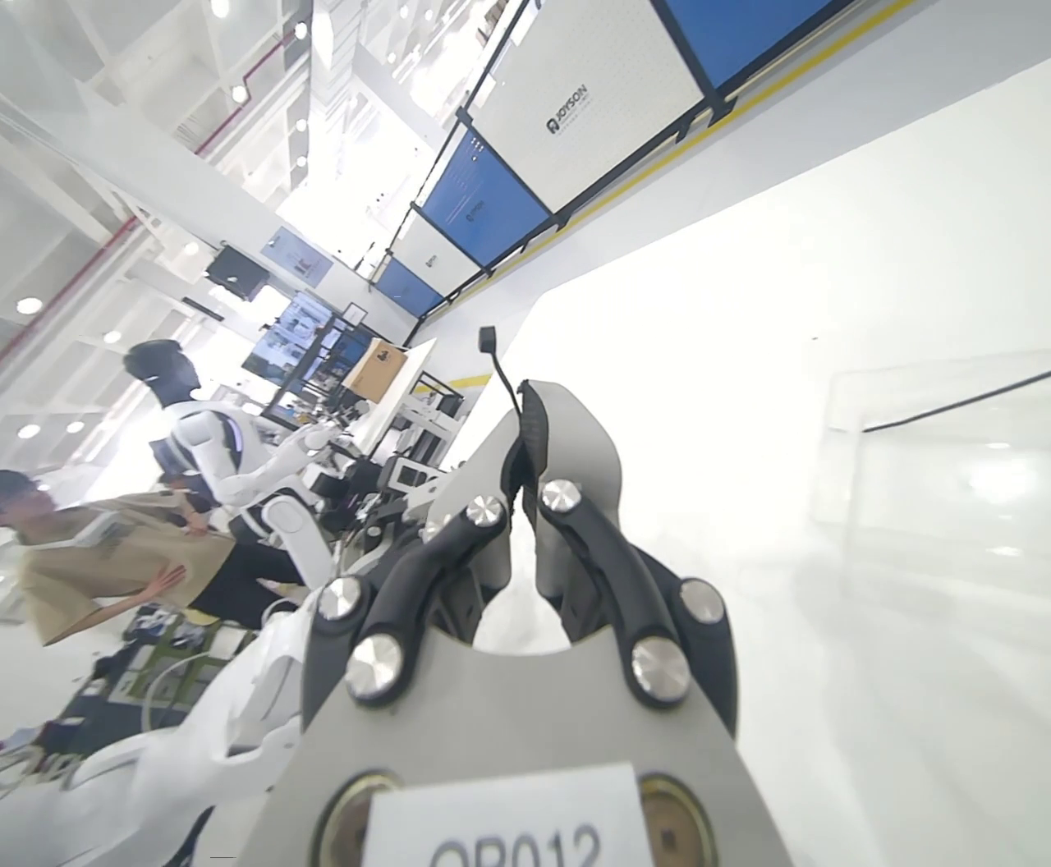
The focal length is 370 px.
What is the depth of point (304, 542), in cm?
137.7
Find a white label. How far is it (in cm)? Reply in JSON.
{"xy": [581, 817], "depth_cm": 4.3}
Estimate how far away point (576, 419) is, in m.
0.107
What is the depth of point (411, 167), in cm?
427.6
